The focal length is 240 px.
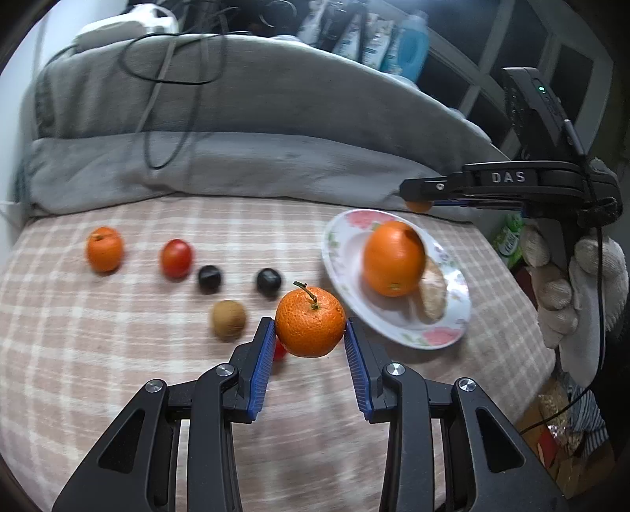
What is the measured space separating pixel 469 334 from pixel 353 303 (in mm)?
172

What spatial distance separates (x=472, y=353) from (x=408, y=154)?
0.322 metres

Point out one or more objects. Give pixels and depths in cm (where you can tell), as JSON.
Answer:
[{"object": "tomato", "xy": [176, 258], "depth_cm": 17.6}, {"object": "small red fruit", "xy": [279, 349]}, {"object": "floor", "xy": [566, 470]}, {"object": "folded grey blanket", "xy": [221, 166], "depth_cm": 25.1}, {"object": "flowered plate", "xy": [341, 252], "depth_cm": 23.7}, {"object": "stemmed mandarin", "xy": [310, 322], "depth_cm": 10.9}]

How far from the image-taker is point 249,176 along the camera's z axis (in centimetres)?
27.2

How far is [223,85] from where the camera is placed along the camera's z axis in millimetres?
219

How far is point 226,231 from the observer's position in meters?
0.241

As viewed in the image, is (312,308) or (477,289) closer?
(312,308)

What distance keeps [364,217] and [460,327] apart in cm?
16.3

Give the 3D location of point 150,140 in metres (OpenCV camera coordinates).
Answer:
(-0.192, -0.144, 0.217)

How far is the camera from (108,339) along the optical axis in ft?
0.425

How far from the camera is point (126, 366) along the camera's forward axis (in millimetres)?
123

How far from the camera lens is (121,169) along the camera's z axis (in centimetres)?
20.4

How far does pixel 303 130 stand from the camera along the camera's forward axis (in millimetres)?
296

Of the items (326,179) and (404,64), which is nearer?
(326,179)

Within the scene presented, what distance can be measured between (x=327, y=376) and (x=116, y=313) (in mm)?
177

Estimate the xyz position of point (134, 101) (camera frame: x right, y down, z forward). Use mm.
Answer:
(-217, -196, 188)

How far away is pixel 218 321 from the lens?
6.05 inches

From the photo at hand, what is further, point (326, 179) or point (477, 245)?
point (477, 245)
